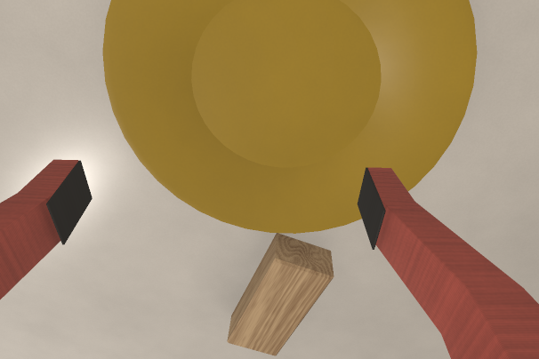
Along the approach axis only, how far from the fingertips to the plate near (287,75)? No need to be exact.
5 cm

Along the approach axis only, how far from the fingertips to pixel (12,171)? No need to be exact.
6 cm

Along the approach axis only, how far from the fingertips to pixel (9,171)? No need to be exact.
6 cm

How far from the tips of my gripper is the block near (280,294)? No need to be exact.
10 cm

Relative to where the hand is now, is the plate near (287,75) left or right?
right

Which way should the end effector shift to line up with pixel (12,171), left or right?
left

